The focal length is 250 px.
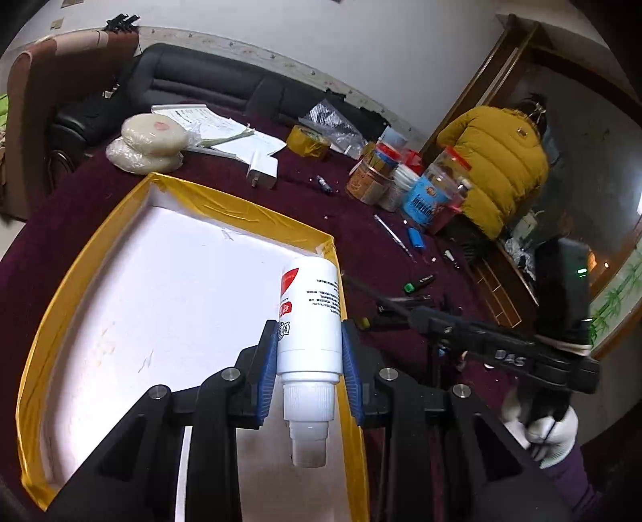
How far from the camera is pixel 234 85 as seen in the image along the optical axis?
1069 mm

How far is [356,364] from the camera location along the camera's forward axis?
3.28 inches

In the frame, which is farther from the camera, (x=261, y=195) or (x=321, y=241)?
(x=261, y=195)

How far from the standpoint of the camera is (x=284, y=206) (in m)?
0.37

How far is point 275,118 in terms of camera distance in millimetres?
1236

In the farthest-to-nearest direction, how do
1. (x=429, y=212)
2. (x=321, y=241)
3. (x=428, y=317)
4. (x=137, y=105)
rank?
(x=137, y=105) > (x=429, y=212) > (x=321, y=241) > (x=428, y=317)

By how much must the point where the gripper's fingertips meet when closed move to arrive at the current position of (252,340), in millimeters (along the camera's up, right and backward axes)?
(-29, -47, -66)

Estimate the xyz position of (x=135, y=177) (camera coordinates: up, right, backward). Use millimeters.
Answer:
(112, -225, -248)

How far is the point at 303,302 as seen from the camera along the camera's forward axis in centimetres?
10.3

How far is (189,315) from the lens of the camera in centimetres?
18.3

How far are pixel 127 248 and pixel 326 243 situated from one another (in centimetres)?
21.6

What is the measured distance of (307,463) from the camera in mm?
78

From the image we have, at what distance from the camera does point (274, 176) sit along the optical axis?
36.8cm

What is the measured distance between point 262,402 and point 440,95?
211.0cm

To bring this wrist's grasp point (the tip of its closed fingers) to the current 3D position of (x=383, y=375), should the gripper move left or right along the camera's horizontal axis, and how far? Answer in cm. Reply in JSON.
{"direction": "right", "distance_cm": 2.5}

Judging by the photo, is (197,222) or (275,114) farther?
(275,114)

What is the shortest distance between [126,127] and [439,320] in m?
0.43

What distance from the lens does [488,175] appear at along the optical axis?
664mm

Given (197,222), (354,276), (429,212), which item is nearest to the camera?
(197,222)

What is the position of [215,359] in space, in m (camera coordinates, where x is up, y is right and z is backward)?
(-0.073, -0.071, -0.170)

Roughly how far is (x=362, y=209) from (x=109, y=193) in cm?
44.8

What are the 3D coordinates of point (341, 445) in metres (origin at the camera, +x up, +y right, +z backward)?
(-0.149, 0.026, -0.163)

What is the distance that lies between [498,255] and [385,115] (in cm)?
127.8

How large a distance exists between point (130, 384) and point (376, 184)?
1.673 ft

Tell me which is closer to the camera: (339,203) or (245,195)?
(245,195)

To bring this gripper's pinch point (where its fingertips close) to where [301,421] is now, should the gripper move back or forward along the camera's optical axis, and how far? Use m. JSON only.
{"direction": "back", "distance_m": 0.043}

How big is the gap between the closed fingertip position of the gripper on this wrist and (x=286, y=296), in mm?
30
